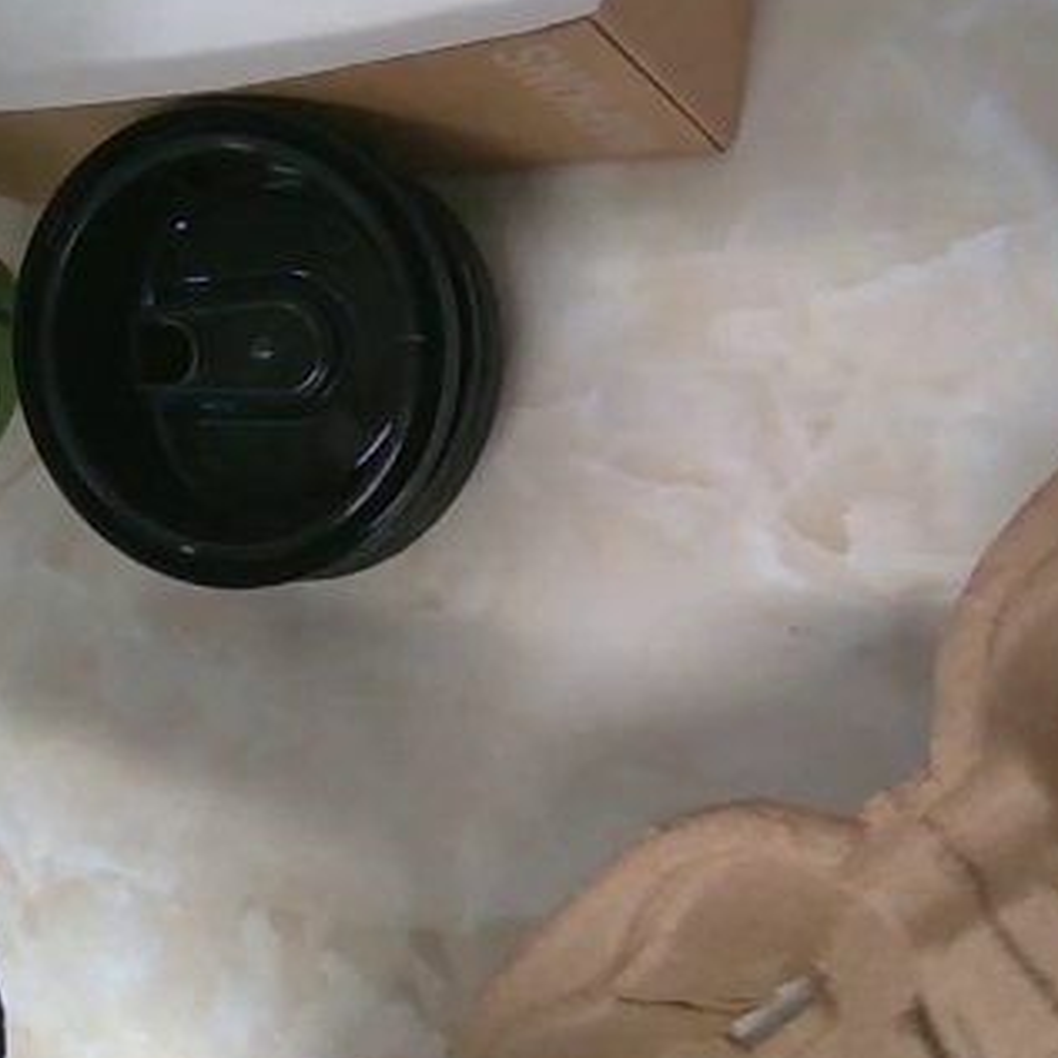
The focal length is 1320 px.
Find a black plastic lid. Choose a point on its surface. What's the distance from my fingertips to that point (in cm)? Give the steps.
Where the fingertips would meet: at (632, 977), depth ≈ 9.3 cm
Black plastic lid: at (256, 346), depth ≈ 26.3 cm
Forward = object depth − fingertip depth = 26.3 − 9.3 = 17.0 cm
Right of the fingertips ≈ -7.4 cm
Down from the fingertips ≈ -6.2 cm
Distance = √(forward² + right² + down²) = √(17.0² + (-7.4)² + (-6.2)²) = 19.5 cm
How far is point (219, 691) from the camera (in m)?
0.298
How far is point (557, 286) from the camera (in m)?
0.273
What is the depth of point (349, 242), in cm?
25.6
